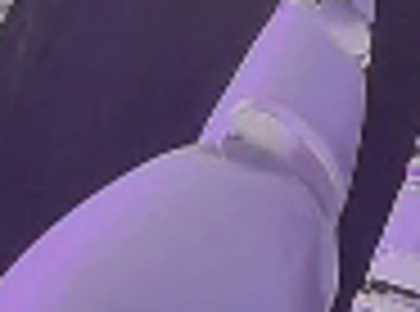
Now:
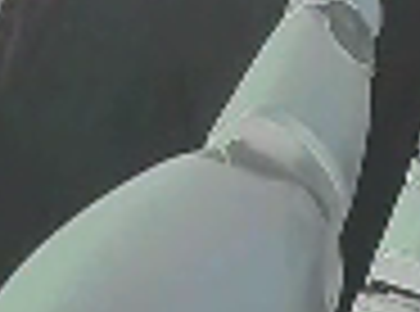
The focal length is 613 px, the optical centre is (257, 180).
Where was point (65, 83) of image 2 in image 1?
[77, 77]
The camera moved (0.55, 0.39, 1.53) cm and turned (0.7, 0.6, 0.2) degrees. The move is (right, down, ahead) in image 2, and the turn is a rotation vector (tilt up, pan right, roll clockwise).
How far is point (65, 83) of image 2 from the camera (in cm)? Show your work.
In image 1: (77, 77)
Lens distortion: too large to triangulate
Depth by eye ≈ 96.4 cm
